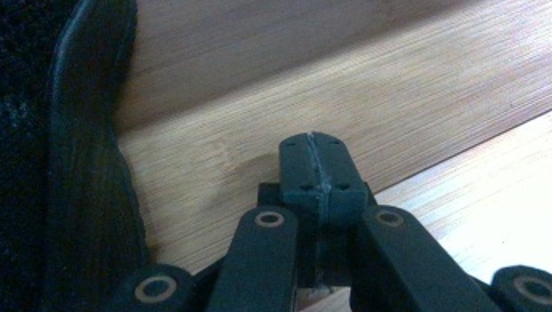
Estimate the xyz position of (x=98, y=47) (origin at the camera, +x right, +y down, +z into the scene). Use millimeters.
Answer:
(-61, -38, 119)

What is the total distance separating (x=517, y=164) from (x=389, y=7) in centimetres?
8.3

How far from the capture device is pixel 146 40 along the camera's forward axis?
149mm

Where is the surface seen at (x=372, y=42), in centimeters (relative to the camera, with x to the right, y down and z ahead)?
(4.0, -4.7, 14.3)

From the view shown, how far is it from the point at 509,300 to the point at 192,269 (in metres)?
0.080

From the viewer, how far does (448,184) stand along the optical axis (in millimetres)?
114

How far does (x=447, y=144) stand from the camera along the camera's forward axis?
120mm

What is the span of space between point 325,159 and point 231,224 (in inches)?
1.62

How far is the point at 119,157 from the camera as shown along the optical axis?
0.118m

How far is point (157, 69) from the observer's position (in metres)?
0.141

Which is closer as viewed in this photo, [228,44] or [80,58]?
[80,58]

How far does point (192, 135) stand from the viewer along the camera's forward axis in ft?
0.413

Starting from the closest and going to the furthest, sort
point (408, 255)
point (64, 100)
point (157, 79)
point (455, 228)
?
point (408, 255) < point (64, 100) < point (455, 228) < point (157, 79)

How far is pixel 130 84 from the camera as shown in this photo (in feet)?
0.454

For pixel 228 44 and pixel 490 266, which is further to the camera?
pixel 228 44

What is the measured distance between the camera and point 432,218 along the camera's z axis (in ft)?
0.357

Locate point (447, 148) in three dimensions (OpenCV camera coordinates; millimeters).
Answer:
(59, -3, 120)

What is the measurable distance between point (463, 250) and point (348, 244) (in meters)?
0.050

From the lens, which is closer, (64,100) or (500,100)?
(64,100)

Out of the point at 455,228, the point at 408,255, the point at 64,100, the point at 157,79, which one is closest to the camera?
the point at 408,255

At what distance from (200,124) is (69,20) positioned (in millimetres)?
51

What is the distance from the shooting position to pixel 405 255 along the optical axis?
0.199ft

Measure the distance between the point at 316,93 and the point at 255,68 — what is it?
2.7 cm
